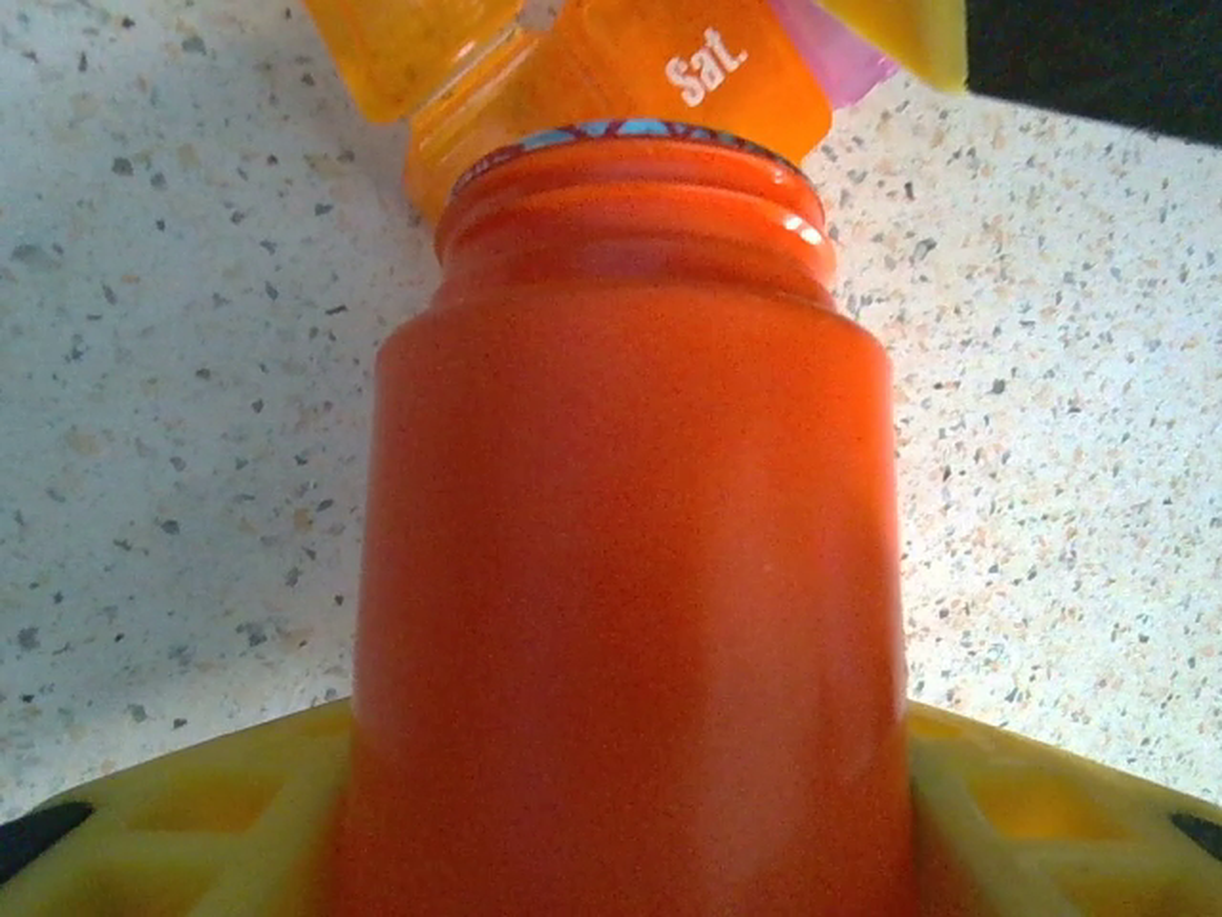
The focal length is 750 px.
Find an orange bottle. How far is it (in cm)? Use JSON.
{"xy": [631, 535], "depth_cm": 5.3}
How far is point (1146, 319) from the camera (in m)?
0.17
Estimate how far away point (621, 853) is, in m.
0.05
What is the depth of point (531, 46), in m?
0.10
